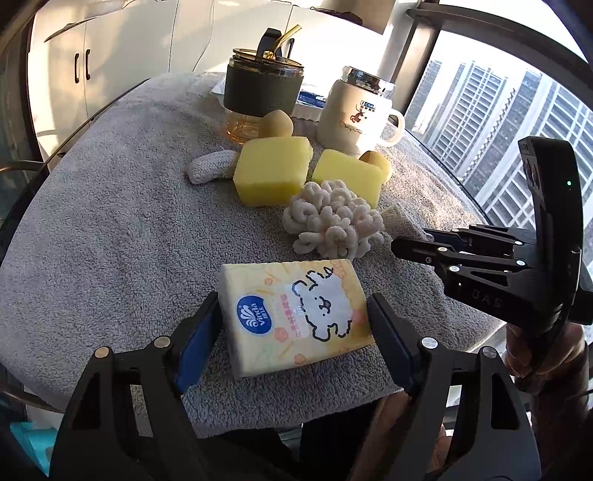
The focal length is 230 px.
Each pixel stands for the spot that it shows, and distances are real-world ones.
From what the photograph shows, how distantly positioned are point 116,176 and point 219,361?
198 millimetres

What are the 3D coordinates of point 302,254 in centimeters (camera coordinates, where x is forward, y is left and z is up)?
(16.4, -0.6, -1.3)

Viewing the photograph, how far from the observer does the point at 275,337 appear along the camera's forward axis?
0.091m

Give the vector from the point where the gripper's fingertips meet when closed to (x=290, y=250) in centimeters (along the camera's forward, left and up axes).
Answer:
(3.5, 0.2, 2.4)

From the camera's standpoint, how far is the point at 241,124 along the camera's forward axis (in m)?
0.231

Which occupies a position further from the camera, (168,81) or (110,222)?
(168,81)

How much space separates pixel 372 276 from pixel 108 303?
18.6cm

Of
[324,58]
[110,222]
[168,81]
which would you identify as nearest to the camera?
[110,222]

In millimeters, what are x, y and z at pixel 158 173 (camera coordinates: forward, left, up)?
(184, 129, 60)

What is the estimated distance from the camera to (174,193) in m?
0.172

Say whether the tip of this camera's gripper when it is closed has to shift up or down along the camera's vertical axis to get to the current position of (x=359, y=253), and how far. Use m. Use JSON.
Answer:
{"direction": "up", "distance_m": 0.023}

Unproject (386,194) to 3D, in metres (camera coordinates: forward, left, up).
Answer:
(0.254, -0.110, 0.050)

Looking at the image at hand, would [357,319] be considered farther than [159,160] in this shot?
No

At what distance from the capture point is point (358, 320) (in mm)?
108

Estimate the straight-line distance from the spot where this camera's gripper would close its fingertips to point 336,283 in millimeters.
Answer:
28

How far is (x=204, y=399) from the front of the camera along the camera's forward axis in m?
0.087

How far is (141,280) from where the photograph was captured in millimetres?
118

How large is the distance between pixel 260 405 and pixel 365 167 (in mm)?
216

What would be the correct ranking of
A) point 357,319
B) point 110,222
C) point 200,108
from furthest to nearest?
point 200,108 > point 110,222 > point 357,319

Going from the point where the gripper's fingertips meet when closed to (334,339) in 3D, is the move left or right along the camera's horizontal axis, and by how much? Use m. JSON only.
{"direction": "right", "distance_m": 0.019}

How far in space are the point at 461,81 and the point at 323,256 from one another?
1.278 m

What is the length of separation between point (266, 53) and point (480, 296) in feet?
0.962

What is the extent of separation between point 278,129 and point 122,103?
0.367 metres

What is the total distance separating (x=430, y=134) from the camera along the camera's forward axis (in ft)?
3.037

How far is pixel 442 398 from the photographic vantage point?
0.138ft

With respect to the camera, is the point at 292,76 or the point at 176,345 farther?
the point at 292,76

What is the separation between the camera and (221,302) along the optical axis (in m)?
0.103
